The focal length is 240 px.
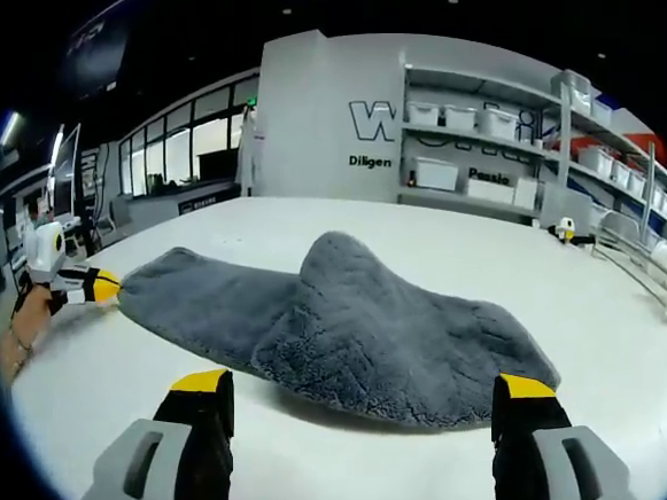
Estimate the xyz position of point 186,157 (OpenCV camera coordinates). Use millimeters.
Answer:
(-2821, -1780, 3773)

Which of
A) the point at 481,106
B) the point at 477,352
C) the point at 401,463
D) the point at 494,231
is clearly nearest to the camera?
the point at 401,463

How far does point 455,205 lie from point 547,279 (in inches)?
80.30

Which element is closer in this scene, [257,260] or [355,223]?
[257,260]

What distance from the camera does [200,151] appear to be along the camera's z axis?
3.642 m

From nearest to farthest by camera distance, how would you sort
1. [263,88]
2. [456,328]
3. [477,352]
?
[477,352], [456,328], [263,88]

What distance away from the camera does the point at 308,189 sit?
2.731 metres

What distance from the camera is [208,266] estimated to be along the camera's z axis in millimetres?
343

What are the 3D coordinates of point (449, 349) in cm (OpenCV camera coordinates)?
(10.2, 8.8, 18.5)

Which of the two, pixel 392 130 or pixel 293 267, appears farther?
pixel 392 130

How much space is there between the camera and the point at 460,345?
0.188 meters

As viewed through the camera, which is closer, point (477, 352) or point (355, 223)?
point (477, 352)

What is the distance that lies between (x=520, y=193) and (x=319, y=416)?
236.6cm

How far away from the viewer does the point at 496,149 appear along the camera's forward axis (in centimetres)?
195.5

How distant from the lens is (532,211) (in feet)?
5.140

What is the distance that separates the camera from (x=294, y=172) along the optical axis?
2.677m

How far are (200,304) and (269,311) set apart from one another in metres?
0.095

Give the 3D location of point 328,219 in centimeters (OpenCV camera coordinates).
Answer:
(-1.3, -8.6, 68.9)

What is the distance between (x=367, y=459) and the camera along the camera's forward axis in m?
0.110

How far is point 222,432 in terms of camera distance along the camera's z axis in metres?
0.063

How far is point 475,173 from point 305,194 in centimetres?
188.9

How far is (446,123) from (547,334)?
6.795 ft

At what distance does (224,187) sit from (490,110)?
267.8 cm
